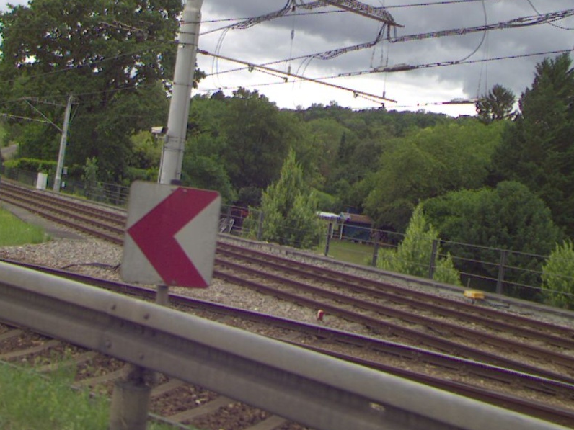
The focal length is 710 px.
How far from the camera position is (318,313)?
13.1 metres

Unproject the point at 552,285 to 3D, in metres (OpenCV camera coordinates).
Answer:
(15.68, 3.99, 43.52)

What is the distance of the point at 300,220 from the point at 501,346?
30.6 meters

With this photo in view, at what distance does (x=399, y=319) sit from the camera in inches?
537

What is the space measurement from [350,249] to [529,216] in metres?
20.0

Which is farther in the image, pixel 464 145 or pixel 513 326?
pixel 464 145

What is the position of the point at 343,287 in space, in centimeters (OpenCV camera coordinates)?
(137, 168, 1764)

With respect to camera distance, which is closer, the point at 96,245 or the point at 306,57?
the point at 96,245

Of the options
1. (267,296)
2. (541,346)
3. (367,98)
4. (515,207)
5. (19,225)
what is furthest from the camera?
(515,207)

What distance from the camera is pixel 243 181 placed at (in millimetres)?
67931

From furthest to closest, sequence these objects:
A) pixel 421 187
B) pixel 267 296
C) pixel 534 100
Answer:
1. pixel 534 100
2. pixel 421 187
3. pixel 267 296

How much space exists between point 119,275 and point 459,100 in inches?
333

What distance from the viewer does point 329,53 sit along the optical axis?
20313 millimetres

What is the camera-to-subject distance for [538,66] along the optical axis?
67.3m

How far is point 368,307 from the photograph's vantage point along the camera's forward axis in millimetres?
14561

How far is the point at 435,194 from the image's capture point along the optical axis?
6566 cm

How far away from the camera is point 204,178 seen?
64128 mm

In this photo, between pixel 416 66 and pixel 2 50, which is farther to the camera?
pixel 2 50

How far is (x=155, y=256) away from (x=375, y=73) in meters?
11.3

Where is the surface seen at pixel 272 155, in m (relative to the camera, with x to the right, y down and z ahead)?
(-1.39, -5.37, 66.74)

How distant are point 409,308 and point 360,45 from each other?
24.4ft

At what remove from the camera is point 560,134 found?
64622 millimetres

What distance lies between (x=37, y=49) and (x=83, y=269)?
51.1m
